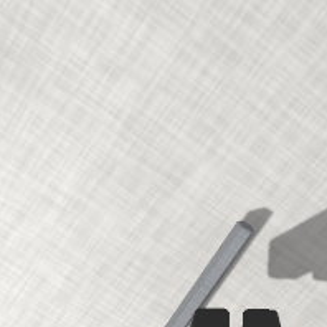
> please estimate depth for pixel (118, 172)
Its depth is about 14.3 centimetres.
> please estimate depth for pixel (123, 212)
14.7 centimetres or so.
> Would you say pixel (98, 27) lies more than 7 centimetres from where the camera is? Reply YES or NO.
YES
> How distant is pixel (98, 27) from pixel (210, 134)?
The distance is about 3.8 centimetres.
